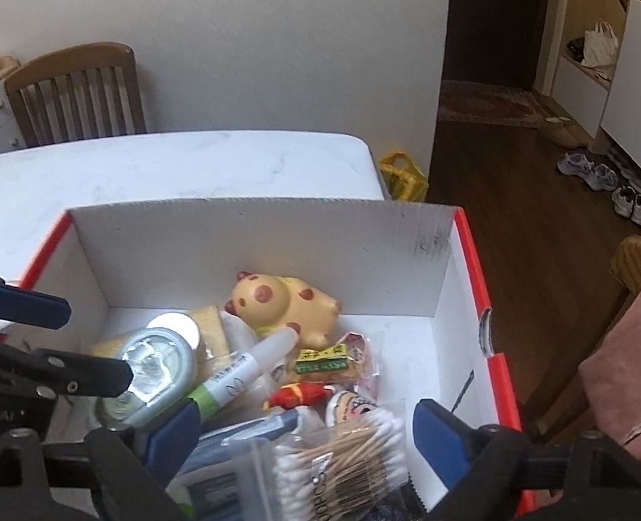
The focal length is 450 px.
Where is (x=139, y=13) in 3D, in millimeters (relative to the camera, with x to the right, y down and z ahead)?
(-494, -703, 1039)

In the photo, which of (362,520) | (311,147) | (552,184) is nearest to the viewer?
(362,520)

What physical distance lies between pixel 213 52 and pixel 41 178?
0.769 m

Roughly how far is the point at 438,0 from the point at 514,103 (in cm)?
177.0

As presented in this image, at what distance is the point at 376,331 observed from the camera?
0.338 m

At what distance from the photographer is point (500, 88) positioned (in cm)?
268.7

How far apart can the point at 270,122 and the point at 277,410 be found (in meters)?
1.171

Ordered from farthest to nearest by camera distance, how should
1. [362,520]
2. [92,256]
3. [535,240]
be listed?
[535,240], [92,256], [362,520]

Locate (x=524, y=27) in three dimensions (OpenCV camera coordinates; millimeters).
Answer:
(1322, -1549, 2415)

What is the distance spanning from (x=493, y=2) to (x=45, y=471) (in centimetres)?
303.3

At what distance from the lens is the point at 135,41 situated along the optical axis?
1.095m

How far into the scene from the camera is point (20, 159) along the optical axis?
0.591 metres

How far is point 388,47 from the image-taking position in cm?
115.1

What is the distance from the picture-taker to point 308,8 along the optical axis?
107.3 cm

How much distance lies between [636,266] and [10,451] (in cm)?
53.9

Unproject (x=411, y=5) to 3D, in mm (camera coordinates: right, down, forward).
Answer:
(250, -703, 1066)

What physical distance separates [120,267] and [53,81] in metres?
1.137

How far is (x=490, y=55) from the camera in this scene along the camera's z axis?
2.563 metres

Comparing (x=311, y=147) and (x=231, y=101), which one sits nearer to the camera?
(x=311, y=147)

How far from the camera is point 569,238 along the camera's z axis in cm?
161.7

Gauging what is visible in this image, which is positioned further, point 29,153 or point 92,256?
point 29,153

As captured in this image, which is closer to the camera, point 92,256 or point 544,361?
point 92,256

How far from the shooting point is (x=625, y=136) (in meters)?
1.840
